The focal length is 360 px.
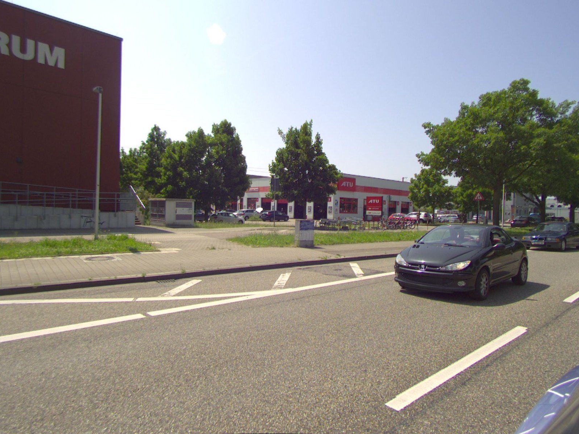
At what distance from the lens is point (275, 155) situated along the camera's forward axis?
30061mm

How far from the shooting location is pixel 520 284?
8.43 m

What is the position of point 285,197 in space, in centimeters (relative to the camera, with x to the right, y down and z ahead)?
(-34, -159, 2983)

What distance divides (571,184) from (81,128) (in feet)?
134

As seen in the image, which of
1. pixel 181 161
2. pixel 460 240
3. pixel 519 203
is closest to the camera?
pixel 460 240

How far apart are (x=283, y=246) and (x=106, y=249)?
251 inches

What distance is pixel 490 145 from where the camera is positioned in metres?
23.2

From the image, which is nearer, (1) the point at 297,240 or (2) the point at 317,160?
(1) the point at 297,240

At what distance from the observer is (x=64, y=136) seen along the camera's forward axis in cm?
2114

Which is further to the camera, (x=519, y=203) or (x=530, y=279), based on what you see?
(x=519, y=203)

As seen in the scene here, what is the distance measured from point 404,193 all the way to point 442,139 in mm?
42300

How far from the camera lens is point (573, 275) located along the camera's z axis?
9.81 meters

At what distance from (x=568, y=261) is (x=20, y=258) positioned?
55.6 feet

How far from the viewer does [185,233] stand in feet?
60.9

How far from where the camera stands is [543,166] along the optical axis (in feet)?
92.3

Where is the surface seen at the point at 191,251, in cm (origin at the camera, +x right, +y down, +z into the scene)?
(-323, 111, 1168)

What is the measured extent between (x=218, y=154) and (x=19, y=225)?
1578 cm

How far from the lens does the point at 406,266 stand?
7.24 m

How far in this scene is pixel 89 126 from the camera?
72.3 feet

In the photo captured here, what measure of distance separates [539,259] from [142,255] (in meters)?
13.6

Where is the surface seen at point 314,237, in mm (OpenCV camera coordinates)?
(1017, 835, 15212)

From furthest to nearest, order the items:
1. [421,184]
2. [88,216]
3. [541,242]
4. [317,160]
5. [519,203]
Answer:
[519,203] > [421,184] > [317,160] > [88,216] > [541,242]
